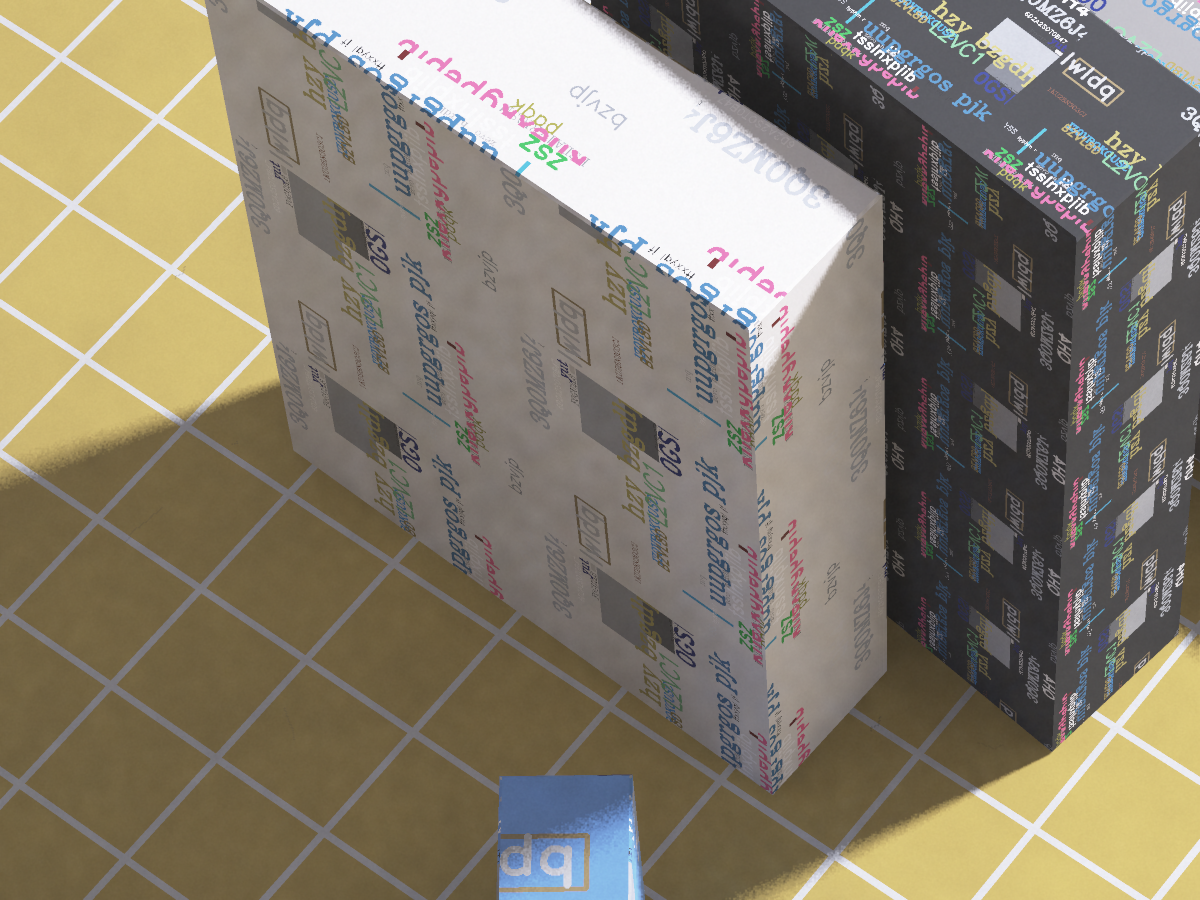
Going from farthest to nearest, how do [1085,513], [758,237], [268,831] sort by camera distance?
[268,831], [1085,513], [758,237]

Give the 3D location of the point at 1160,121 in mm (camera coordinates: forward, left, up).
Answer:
(1320, -146, 85)

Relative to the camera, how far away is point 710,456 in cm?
138.8

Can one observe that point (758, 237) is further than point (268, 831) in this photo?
No

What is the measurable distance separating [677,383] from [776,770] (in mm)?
194

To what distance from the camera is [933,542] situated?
4.918 ft

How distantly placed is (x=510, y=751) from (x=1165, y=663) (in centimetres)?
20.1

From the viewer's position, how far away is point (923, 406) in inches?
56.72

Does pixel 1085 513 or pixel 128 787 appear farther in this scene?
pixel 128 787

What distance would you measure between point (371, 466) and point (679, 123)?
25.4 centimetres

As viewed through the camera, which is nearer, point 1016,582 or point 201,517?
point 1016,582

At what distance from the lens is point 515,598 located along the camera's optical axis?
1565mm

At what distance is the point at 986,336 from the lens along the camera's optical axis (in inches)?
54.30

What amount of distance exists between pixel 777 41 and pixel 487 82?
78 millimetres

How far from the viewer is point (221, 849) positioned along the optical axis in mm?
1534

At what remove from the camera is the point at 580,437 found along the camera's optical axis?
1441 millimetres

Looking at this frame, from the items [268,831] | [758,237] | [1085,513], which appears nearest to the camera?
[758,237]

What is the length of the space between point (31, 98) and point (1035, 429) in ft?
1.437

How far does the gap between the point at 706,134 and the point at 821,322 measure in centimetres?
5.9

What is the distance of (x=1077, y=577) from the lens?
1.457 m

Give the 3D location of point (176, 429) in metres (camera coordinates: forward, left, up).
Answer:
(1.614, 0.134, 0.007)

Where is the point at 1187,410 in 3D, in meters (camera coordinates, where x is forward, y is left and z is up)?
(1.439, -0.166, 0.011)

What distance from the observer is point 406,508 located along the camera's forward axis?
1.574 m
